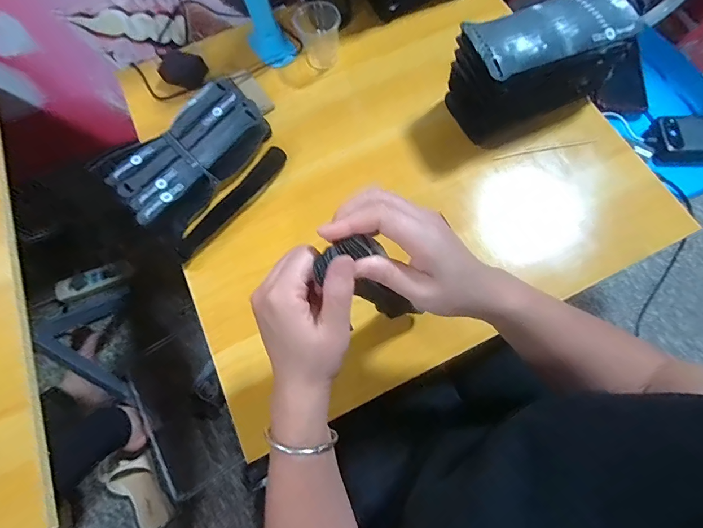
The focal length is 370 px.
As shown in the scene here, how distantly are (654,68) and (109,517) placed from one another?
1474 millimetres

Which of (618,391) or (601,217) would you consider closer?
(618,391)

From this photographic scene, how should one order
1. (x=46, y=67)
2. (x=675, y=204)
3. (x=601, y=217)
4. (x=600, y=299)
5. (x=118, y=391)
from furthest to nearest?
(x=600, y=299), (x=118, y=391), (x=46, y=67), (x=601, y=217), (x=675, y=204)

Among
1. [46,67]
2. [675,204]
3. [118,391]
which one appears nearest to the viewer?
[675,204]

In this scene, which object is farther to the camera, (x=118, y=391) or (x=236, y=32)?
(x=118, y=391)

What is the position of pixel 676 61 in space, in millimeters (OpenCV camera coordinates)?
(607, -379, 661)

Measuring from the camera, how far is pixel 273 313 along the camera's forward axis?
0.248 metres

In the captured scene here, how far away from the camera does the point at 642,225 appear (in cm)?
52.2

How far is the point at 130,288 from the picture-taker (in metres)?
1.041

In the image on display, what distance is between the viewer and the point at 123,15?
588 millimetres

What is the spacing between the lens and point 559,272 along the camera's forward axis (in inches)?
26.54

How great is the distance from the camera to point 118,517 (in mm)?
890

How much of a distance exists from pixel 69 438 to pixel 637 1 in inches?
73.84

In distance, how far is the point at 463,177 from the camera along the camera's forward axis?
0.508 m

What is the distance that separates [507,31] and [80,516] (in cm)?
122.8

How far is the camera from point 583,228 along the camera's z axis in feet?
1.957

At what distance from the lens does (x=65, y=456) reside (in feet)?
2.785

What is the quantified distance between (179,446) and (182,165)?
2.308 ft

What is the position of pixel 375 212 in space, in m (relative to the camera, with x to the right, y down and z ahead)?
(0.015, -0.033, 0.232)

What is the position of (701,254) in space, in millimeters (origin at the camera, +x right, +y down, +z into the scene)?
(1063, -28, 1079)

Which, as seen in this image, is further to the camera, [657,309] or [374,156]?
[657,309]

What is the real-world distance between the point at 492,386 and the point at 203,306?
0.369 metres

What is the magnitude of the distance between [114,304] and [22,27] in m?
0.658
